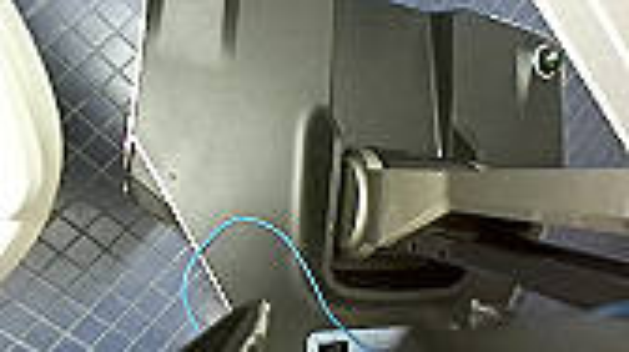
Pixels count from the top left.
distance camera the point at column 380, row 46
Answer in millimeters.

Roughly 487 mm from the viewpoint.

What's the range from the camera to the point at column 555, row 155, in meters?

Around 0.530 m.

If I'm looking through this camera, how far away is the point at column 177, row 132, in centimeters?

Close to 36.3 cm.

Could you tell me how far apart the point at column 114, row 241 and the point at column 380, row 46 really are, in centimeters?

Around 56.9 cm.

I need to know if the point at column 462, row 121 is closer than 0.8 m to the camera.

yes

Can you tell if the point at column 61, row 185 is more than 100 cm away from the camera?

no

